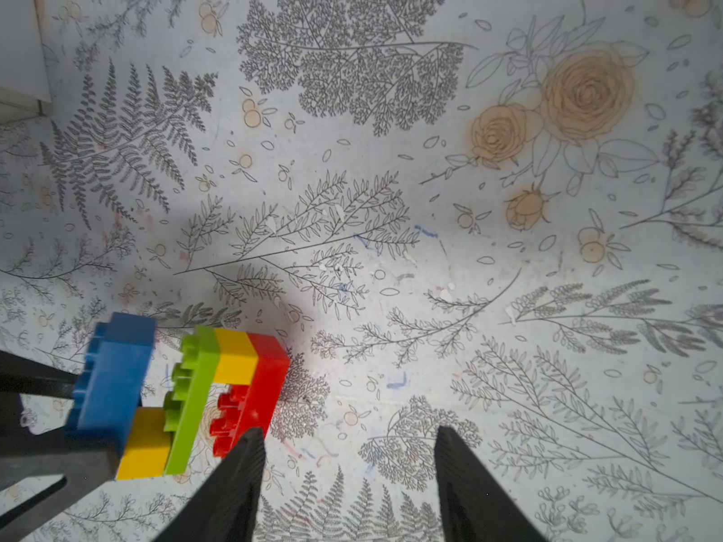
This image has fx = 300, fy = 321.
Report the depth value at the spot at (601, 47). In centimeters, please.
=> Close to 14.9 cm.
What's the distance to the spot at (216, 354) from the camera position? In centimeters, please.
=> Its depth is about 14.6 cm.
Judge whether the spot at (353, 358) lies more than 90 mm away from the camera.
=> yes
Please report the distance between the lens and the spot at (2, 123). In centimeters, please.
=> About 21.9 cm.
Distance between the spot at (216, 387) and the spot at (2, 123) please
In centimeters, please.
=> Just about 24.9 cm.
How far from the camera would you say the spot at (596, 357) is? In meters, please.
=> Depth: 0.167 m.
